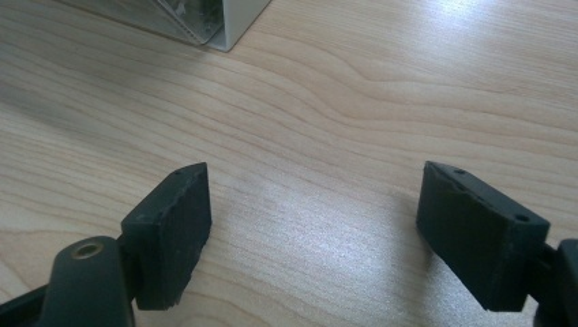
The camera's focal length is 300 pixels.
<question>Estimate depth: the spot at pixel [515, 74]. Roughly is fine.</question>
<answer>0.14m</answer>
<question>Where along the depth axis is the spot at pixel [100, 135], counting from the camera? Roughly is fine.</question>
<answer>0.13m</answer>
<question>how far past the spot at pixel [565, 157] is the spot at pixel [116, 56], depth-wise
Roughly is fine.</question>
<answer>0.03m</answer>
